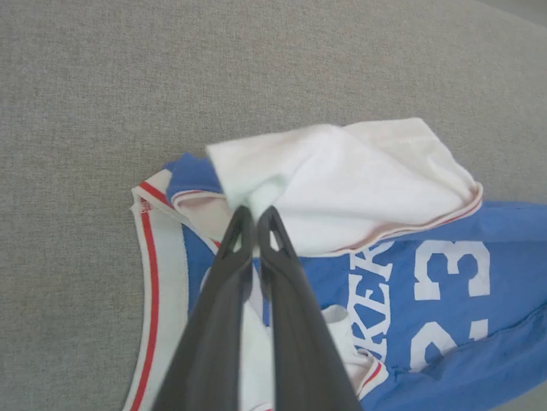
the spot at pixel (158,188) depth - 0.175 m
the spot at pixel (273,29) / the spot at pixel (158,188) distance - 0.155 m
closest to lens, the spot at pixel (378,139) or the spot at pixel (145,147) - the spot at pixel (378,139)
